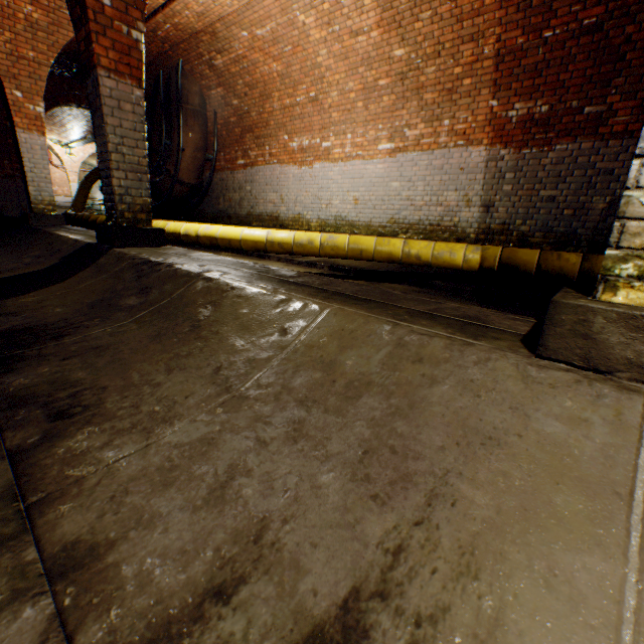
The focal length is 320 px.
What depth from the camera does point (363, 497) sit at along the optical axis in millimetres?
902

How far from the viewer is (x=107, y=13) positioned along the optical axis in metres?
3.37

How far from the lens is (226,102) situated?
9.02 metres

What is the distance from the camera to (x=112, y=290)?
271cm

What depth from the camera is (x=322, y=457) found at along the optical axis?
40.9 inches

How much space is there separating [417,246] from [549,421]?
15.0ft

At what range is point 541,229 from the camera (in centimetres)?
527

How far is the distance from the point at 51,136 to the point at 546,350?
2710cm

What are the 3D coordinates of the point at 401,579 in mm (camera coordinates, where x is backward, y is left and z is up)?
(-718, -178, -573)

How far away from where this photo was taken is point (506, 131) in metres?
5.30

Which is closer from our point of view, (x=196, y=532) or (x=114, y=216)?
(x=196, y=532)

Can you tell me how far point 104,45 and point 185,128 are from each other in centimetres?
652

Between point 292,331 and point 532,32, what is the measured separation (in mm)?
6090

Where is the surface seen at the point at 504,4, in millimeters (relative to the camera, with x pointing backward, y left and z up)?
(-4621, -2621, 4556)

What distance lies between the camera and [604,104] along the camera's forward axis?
450 cm

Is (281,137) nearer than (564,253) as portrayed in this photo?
No

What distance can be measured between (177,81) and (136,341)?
400 inches

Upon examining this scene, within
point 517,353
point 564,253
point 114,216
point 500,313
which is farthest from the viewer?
point 564,253

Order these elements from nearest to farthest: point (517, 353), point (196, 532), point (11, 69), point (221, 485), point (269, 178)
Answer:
point (196, 532), point (221, 485), point (517, 353), point (11, 69), point (269, 178)

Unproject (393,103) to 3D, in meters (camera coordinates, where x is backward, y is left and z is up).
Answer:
(-6.33, -1.41, 4.30)

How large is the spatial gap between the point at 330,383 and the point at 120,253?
324cm

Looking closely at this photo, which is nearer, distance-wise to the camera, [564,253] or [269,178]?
[564,253]

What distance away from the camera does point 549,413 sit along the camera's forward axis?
100 centimetres
